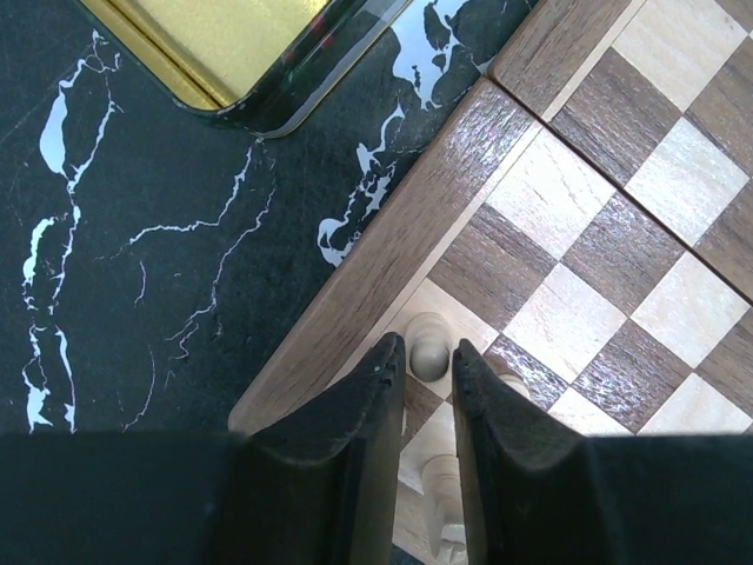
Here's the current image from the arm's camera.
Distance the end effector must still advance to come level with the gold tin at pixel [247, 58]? 3.7 cm
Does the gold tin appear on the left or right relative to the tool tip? left
